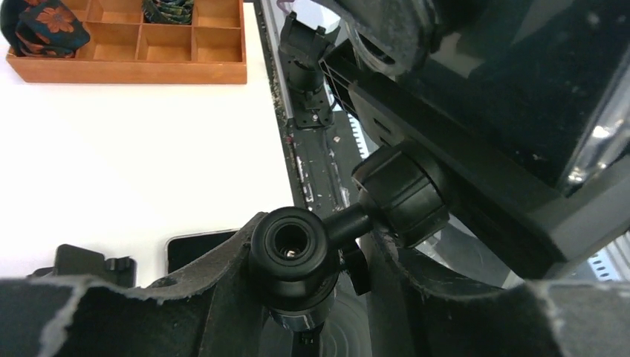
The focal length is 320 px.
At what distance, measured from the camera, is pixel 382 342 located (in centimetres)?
10.1

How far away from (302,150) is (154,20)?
343 millimetres

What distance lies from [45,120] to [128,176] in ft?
0.529

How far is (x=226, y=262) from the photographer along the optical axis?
8.9 cm

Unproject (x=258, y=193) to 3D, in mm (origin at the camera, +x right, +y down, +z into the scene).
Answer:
(-94, 22, 497)

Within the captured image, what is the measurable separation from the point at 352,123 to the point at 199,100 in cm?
27.2

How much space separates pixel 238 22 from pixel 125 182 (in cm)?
37.2

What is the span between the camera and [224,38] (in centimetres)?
59.3

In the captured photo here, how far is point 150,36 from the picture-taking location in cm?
56.0

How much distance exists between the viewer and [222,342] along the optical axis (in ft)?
0.235

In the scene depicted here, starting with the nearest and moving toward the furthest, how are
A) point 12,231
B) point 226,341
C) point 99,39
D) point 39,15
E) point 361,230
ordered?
1. point 226,341
2. point 361,230
3. point 12,231
4. point 39,15
5. point 99,39

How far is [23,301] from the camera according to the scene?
3.3 centimetres

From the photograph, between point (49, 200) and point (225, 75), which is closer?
point (49, 200)

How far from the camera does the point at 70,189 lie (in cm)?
44.7

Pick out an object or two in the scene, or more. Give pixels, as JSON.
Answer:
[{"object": "black phone stand", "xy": [293, 252]}]

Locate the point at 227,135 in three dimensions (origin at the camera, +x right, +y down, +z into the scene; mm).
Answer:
(-153, -73, 532)

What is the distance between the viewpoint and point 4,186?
43.3 centimetres

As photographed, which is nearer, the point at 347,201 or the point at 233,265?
the point at 233,265
